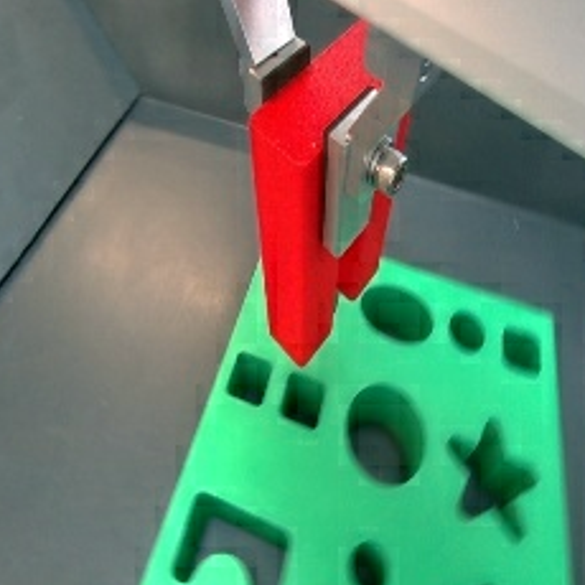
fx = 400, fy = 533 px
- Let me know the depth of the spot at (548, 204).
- That's 41.3 centimeters.
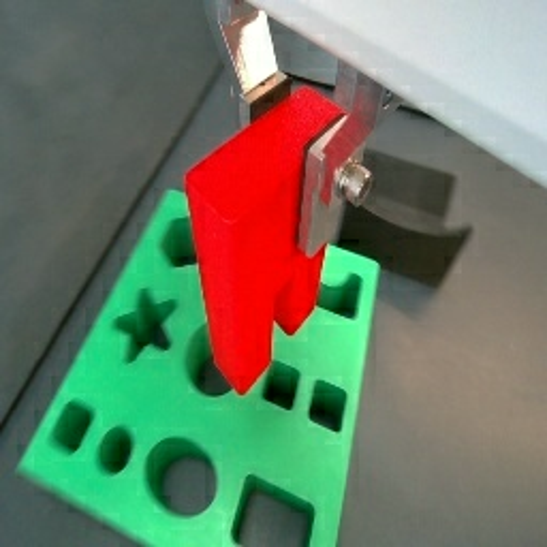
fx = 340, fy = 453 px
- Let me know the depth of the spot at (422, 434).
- That's 30.4 centimeters.
